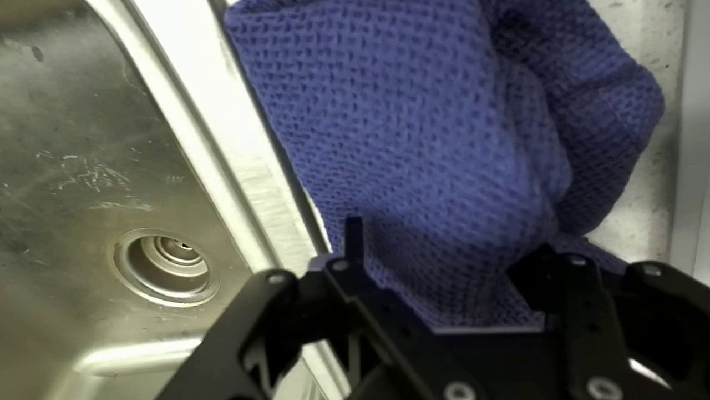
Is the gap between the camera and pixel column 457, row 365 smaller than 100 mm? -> Yes
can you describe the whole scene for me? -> a black gripper reaches in from the bottom of the view over a crumpled blue-purple cloth with a waffle-like texture. to the left is a scuffed stainless steel sink with a round drain, and a pale surface shows behind the cloth on the right.
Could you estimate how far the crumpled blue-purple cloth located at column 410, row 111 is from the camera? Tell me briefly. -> Maybe 126 mm.
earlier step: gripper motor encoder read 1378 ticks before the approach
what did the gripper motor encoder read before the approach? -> 1378 ticks
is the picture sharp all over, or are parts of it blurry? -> it's a bit soft overall, and the gripper parts closest to the camera look blurry.
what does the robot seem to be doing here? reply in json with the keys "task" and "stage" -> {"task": "handling a cloth beside a sink", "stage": "gripper at the cloth"}
